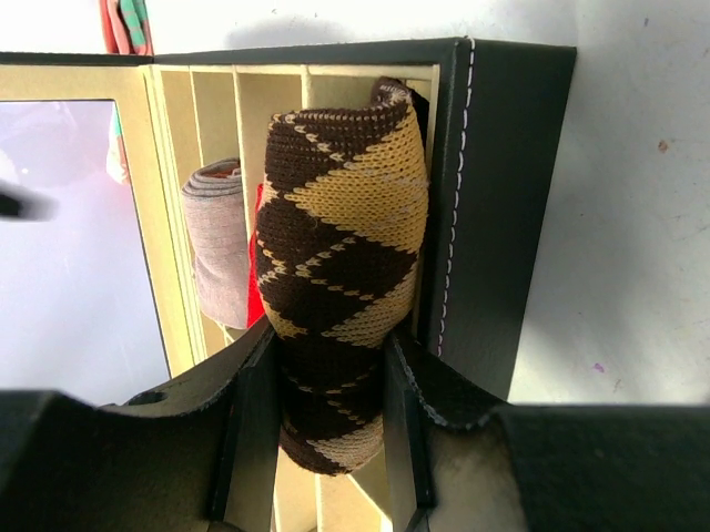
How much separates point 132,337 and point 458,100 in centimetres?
37.2

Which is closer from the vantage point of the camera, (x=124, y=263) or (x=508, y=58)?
(x=508, y=58)

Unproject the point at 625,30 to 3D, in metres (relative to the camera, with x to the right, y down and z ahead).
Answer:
(0.067, -0.059, 0.107)

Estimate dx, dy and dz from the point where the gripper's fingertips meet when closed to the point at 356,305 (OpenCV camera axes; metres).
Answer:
(0.007, -0.009, -0.041)

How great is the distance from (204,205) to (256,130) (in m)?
0.043

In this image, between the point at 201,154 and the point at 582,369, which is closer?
the point at 582,369

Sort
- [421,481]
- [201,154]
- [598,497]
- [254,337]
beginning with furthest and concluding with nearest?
1. [201,154]
2. [254,337]
3. [421,481]
4. [598,497]

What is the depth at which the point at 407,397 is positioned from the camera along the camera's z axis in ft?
0.266

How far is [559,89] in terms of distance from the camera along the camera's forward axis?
11.7 cm

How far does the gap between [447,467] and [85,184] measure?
33.9cm

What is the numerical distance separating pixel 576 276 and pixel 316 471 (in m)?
0.100

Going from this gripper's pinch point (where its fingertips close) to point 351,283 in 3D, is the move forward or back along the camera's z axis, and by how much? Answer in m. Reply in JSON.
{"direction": "back", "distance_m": 0.044}

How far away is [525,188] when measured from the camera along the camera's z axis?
0.405 feet

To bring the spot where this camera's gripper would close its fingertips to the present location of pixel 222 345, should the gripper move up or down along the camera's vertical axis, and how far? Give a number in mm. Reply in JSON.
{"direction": "down", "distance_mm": 46}

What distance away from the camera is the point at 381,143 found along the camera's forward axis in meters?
0.093

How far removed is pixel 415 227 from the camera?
0.345 feet

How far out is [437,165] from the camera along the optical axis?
0.103 m

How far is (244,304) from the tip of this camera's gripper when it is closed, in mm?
98

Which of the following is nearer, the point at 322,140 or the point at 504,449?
the point at 504,449

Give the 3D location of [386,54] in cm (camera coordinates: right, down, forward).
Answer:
(0.8, -5.5, 11.0)

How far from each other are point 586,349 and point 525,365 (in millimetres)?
25

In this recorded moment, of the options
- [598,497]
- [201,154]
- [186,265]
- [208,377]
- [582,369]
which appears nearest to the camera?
[598,497]

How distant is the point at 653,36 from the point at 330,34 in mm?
138

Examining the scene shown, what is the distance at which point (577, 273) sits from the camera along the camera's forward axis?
0.431 ft

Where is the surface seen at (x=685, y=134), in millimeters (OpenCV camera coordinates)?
(79, -32, 102)

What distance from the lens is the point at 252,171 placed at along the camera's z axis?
20.2 cm

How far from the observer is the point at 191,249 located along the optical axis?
31.6 centimetres
